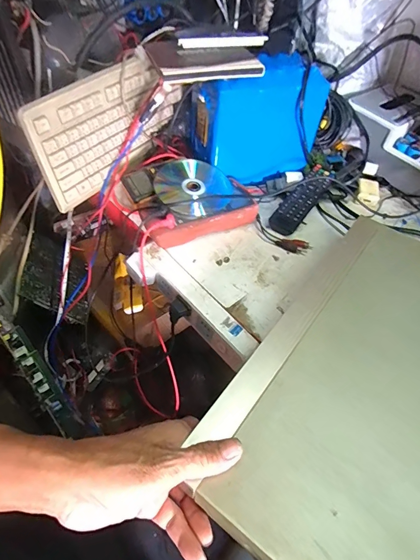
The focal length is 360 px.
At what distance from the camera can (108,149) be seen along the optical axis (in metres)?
0.552

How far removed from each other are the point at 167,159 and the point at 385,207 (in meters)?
0.380

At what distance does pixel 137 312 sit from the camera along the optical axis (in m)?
0.768

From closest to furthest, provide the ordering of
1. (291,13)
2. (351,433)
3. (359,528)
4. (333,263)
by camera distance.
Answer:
(359,528) < (351,433) < (333,263) < (291,13)

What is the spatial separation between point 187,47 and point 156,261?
1.001ft

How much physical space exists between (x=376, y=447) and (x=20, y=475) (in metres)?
0.287

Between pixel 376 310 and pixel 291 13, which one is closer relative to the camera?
pixel 376 310

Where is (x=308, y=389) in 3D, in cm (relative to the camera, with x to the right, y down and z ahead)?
(9.5, 10.5, 34.6)

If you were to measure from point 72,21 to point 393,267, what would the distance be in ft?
1.986

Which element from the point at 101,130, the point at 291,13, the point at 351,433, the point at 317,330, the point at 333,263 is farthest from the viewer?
the point at 291,13

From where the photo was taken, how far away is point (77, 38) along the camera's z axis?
0.587 m

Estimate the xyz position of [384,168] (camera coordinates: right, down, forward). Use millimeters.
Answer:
(308, -196, 633)

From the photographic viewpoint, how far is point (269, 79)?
0.499 m

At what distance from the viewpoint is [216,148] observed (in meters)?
0.548

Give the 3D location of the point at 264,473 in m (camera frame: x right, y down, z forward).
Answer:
(0.045, 0.160, 0.297)

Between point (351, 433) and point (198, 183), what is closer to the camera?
point (351, 433)

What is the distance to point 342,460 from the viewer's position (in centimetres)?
30.4

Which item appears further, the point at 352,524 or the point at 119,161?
the point at 119,161

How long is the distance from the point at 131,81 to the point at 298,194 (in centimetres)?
30.7

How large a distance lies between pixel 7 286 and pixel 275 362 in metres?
0.575

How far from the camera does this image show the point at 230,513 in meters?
0.279

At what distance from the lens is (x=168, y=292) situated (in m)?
0.501

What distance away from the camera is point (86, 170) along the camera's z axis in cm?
53.7
